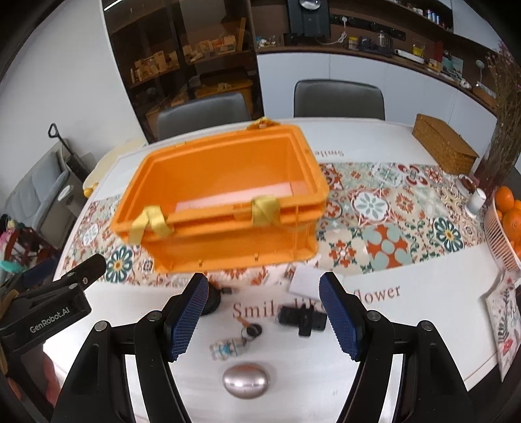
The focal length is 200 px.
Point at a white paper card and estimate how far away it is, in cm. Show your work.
Position in the image: (306, 280)
Edge pixels: (303, 297), (312, 267)
Size in pixels = sqrt((312 - 303)^2 + (297 - 267)^2) = 31 px
Real size: about 4.7 cm
Depth = focal length * real size / size in pixels = 200 * 4.7 / 31 = 30.3 cm
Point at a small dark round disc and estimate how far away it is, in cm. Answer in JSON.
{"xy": [253, 331], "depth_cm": 25.8}
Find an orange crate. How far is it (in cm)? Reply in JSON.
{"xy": [225, 208], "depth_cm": 21.2}
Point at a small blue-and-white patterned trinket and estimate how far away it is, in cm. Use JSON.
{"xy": [226, 350], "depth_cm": 22.7}
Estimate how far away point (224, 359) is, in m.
0.239
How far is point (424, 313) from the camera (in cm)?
22.9
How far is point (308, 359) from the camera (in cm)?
22.8
